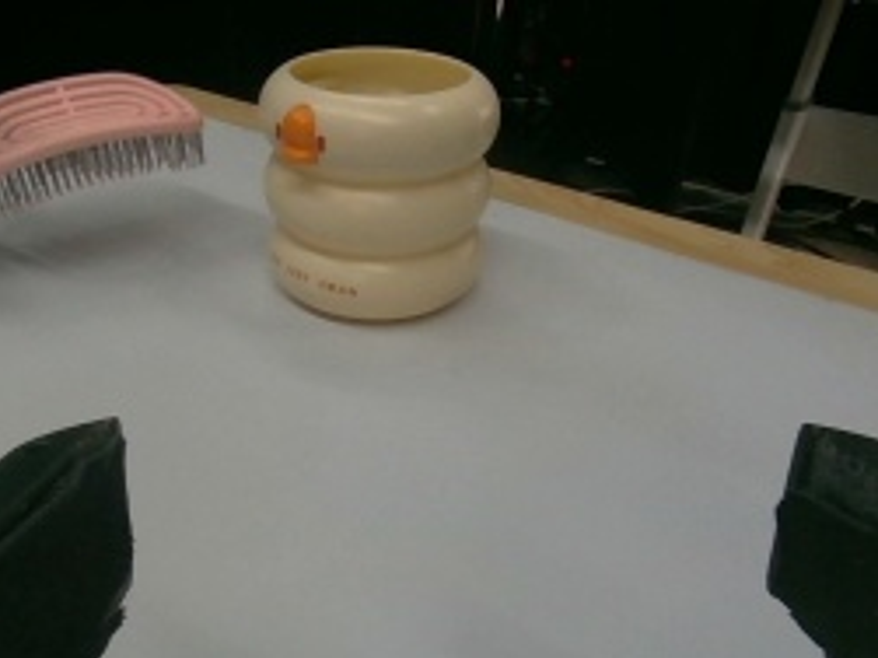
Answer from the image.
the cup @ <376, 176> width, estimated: 3.8in
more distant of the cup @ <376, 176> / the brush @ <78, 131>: the brush
